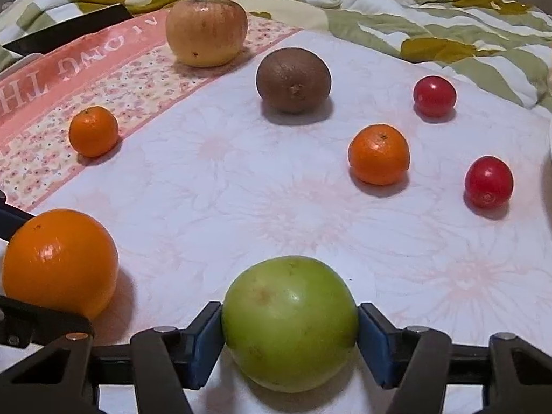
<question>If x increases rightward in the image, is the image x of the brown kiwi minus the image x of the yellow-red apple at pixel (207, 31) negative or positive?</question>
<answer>positive</answer>
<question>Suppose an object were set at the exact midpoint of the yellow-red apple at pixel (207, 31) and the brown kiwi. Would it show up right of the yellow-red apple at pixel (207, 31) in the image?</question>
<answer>yes</answer>
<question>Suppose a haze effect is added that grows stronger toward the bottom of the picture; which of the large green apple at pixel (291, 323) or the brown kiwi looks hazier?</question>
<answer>the large green apple</answer>
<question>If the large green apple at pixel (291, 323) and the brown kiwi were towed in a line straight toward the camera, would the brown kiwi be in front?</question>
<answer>no</answer>
